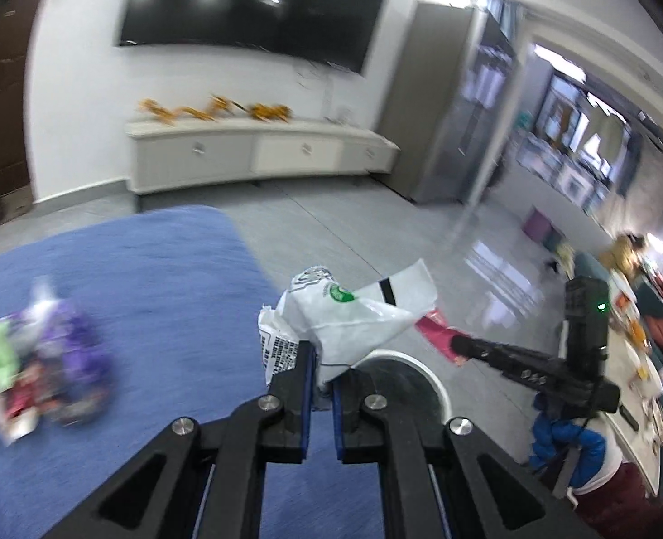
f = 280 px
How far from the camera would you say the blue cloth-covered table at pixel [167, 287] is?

About 0.9 ft.

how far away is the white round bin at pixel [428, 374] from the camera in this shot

About 1.8 ft.

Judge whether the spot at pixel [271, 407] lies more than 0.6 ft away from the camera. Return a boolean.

False

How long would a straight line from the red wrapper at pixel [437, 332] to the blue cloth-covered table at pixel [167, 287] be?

About 1.0 ft.

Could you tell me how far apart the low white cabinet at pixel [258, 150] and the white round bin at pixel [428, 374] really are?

About 4.3 ft.

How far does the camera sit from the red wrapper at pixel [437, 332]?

About 0.9 ft.

